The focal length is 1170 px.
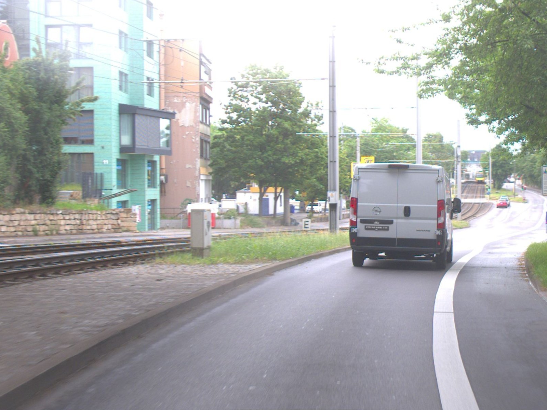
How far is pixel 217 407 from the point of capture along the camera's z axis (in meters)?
8.08

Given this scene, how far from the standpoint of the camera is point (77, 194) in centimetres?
7185

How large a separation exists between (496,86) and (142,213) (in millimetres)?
44433

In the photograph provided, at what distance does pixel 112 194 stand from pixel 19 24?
14.3 metres

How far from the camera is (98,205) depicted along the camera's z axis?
6462cm

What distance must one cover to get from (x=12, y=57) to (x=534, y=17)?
4024cm

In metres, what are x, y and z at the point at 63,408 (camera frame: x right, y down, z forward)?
(-1.42, 1.37, 7.96)

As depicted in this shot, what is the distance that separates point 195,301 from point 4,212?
40047 millimetres

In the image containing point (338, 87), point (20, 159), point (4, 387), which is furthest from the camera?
point (20, 159)

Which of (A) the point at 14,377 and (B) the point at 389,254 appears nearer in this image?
(A) the point at 14,377

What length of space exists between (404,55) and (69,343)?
55.4 ft

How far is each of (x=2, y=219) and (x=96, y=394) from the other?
4594 centimetres

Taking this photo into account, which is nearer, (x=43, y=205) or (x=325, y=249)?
(x=325, y=249)

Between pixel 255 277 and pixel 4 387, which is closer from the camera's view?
pixel 4 387

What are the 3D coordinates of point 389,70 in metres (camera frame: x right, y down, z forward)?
(2.61, -3.02, 26.42)

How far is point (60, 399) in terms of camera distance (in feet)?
27.4

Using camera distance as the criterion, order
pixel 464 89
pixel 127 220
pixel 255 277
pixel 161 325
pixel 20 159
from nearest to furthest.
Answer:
pixel 161 325 < pixel 255 277 < pixel 464 89 < pixel 20 159 < pixel 127 220

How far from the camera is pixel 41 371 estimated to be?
884cm

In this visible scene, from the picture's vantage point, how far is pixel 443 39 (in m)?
25.5

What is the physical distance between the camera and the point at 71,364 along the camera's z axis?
9.30 m

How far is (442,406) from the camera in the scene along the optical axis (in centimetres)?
819

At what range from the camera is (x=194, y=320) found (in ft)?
44.1

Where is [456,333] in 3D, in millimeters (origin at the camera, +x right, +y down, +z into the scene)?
(1991, 1383, 12688)
